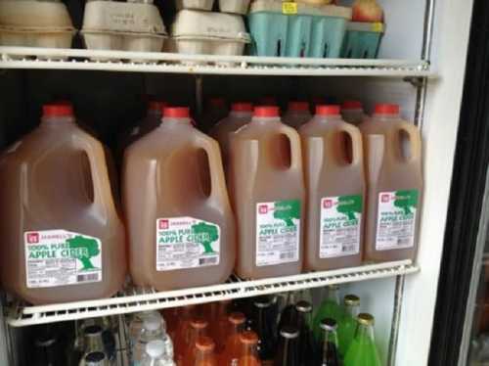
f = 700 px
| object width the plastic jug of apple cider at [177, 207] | 14.3 centimetres |
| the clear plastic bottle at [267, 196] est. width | 10.5 centimetres |
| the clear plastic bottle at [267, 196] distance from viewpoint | 101.3 centimetres |
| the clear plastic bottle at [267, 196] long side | 24.8 centimetres |
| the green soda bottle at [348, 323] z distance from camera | 123.8 centimetres |
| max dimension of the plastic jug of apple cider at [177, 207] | 25.0 centimetres |
